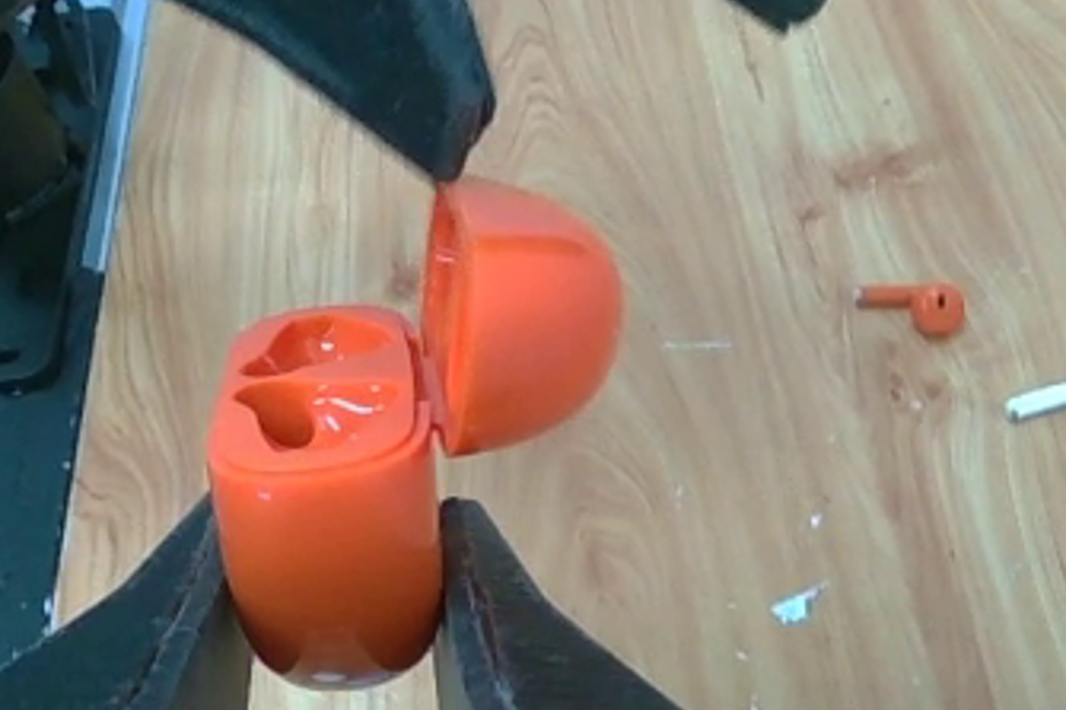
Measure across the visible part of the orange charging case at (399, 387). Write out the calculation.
Actual span ≈ 4.7 cm
Endpoints: (242, 629), (526, 195)
Span in pixels = √((526 - 242)² + (629 - 195)²) = 519 px
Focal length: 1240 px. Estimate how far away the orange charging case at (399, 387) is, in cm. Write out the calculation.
Distance = focal length · actual span / span in pixels = 1240 · 4.7 / 519 = 11.2 cm
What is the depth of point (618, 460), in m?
0.386
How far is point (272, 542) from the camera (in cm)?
10.6
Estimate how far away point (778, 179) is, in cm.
43.6
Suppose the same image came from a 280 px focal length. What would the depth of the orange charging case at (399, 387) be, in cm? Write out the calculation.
Distance = focal length · actual span / span in pixels = 280 · 4.7 / 519 = 2.5 cm
